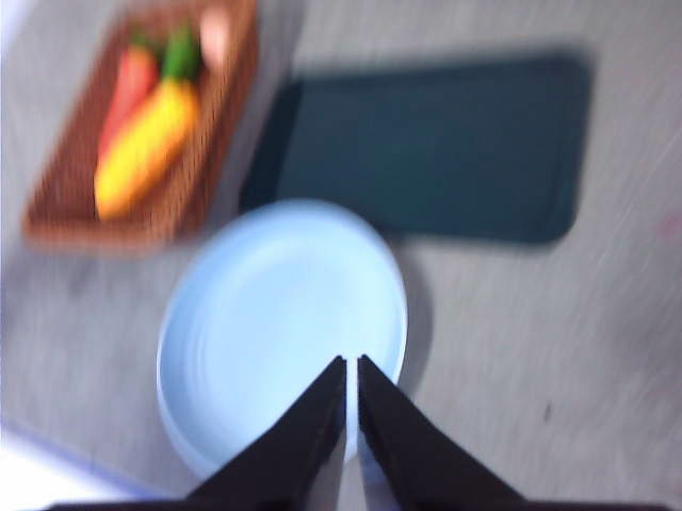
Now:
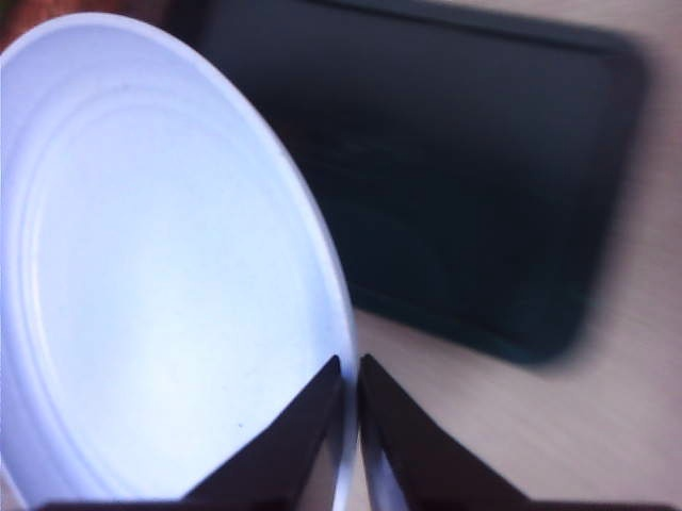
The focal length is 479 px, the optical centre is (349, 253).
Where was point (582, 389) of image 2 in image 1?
[576, 265]
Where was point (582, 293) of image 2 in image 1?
[563, 203]
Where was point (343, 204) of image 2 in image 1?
[390, 184]
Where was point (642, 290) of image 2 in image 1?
[605, 192]
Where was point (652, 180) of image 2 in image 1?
[597, 126]
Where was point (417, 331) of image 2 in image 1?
[450, 253]
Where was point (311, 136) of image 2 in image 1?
[365, 150]
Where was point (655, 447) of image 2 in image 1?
[641, 293]
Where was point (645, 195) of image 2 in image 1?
[594, 136]
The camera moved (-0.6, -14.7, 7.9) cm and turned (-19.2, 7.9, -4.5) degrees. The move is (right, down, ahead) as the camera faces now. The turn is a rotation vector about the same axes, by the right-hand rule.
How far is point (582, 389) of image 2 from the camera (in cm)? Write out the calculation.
In image 1: (576, 265)
Lens distortion: small
Corrected for the turn = (576, 265) rotated by (19.2, -7.9, 4.5) degrees = (512, 119)
Parallax in y = 119 - 389 = -270 px
Pixels from centre = 119 - 253 = -134 px
Depth = (focal length × move down - pixels from centre × move ahead) / parallax = (479 × (-14.7) - (-134) × 7.9) / (-270) = (-7041.3 - (-1058.6)) / (-270) = -5982.7 / (-270) = 22.2 cm
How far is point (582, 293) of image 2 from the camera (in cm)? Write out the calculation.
In image 1: (563, 203)
Lens distortion: small
Corrected for the turn = (563, 203) rotated by (19.2, -7.9, 4.5) degrees = (512, 51)
Parallax in y = 51 - 293 = -242 px
Pixels from centre = 51 - 253 = -202 px
Depth = (focal length × move down - pixels from centre × move ahead) / parallax = (479 × (-14.7) - (-202) × 7.9) / (-242) = (-7041.3 - (-1595.8)) / (-242) = -5445.5 / (-242) = 22.5 cm
